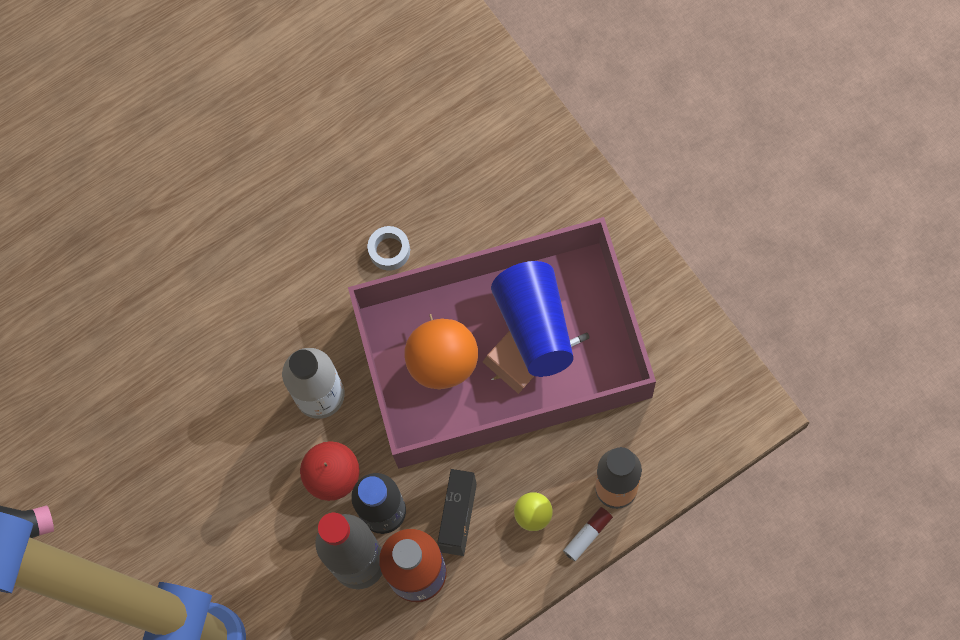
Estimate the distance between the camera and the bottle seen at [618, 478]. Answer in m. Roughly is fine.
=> 1.8 metres
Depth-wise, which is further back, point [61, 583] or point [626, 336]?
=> point [626, 336]
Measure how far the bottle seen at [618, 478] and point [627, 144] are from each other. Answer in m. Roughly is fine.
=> 1.3 metres
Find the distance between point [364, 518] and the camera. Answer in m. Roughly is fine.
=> 1.9 metres
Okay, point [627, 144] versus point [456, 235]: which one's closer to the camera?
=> point [456, 235]
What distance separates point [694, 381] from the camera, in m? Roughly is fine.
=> 2.0 metres
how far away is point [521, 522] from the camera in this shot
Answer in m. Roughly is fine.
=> 1.9 metres
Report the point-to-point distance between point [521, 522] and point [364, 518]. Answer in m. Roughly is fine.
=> 0.2 metres
